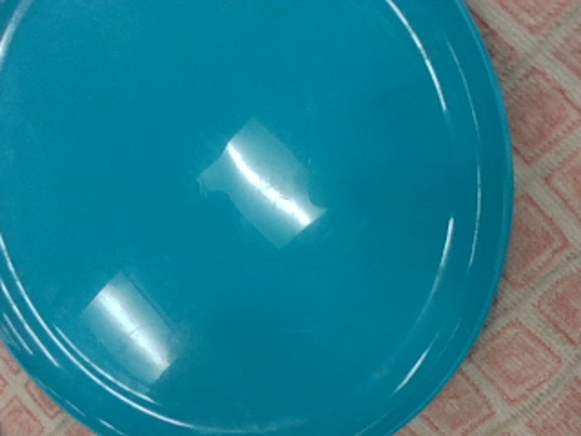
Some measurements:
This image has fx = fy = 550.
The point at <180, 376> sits 17.5 cm from the camera.
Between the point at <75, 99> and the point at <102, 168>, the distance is 2.3 cm.
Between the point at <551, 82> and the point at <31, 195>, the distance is 15.7 cm.
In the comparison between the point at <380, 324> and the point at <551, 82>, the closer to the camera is the point at <551, 82>.
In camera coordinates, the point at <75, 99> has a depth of 17.1 cm.
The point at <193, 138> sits 16.0 cm from the camera.
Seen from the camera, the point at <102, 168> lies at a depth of 17.2 cm.
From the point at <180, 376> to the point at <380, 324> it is 6.8 cm.
